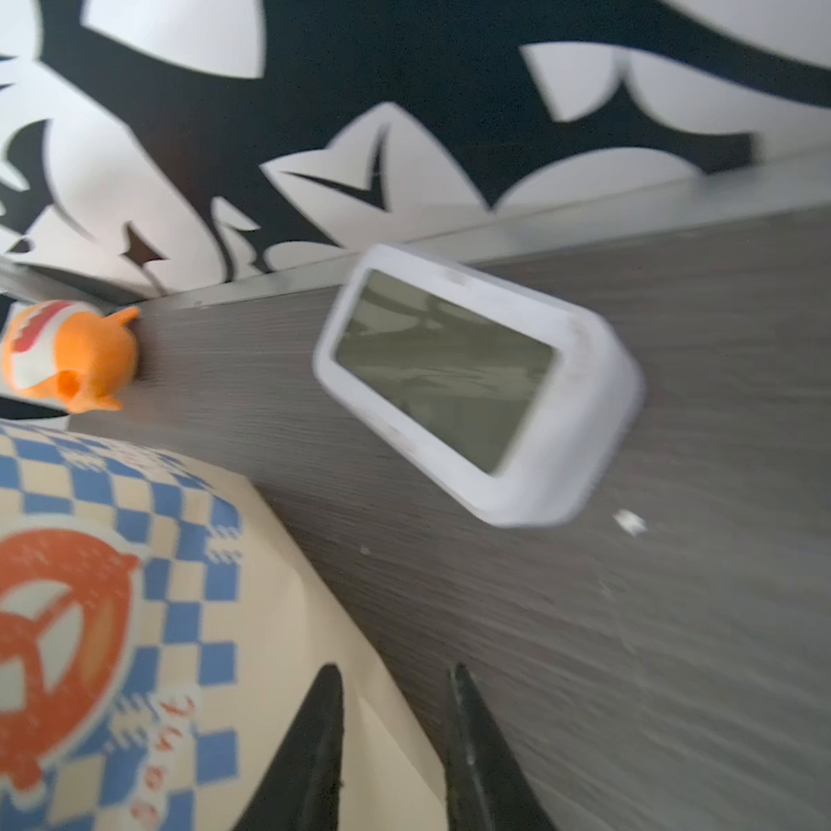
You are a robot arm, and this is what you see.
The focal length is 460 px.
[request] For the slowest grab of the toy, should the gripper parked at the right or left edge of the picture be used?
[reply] right
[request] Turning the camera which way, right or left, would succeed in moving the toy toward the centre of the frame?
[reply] left
